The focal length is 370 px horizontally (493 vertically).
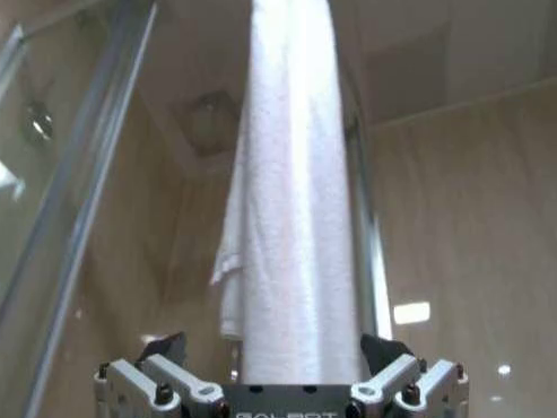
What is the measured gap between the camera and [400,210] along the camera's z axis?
4.215ft

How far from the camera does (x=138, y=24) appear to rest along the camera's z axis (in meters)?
0.784

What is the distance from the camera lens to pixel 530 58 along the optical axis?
127.2cm

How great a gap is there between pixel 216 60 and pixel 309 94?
0.512 meters

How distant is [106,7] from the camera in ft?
2.790

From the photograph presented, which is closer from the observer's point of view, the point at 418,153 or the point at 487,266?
the point at 487,266

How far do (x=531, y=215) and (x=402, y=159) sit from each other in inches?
16.01

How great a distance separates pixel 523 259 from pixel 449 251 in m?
0.191

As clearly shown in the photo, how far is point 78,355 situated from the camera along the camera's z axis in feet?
3.354

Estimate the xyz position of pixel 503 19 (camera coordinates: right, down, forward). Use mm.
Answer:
(691, -437, 1196)

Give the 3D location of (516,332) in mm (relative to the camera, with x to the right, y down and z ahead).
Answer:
(637, 250, 1020)

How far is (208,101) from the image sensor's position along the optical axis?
1.136 metres

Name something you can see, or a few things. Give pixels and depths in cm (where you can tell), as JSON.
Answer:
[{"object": "shower enclosure", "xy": [60, 138]}, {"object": "white towel", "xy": [288, 160], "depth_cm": 54.2}]

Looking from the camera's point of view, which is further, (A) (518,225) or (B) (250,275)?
(A) (518,225)

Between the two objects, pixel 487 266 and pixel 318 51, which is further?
pixel 487 266

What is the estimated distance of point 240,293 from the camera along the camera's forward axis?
20.81 inches

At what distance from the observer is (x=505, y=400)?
95.9 centimetres

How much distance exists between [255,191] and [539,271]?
0.956 m
